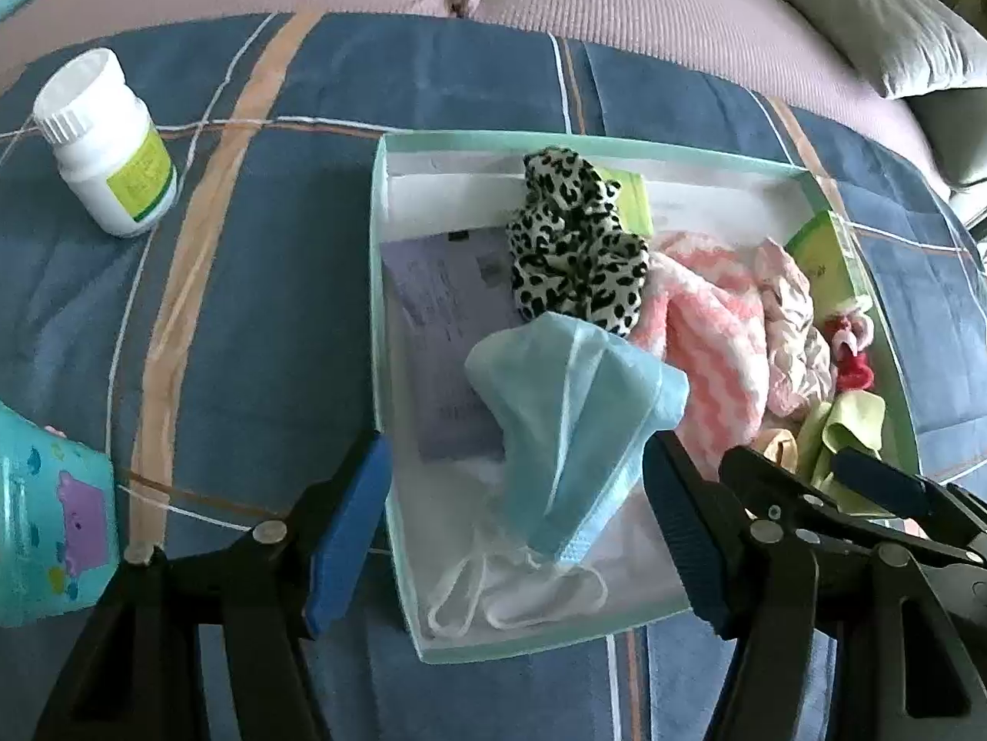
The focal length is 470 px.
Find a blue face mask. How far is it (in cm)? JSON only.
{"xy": [576, 443], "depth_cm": 14.4}
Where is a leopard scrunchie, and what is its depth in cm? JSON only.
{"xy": [576, 241], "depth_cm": 19.2}
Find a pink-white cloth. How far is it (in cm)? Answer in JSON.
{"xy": [700, 357], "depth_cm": 19.0}
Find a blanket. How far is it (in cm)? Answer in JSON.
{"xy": [270, 265], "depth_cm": 20.4}
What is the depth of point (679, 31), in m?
0.394
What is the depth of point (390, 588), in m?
0.158
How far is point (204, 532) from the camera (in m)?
0.149
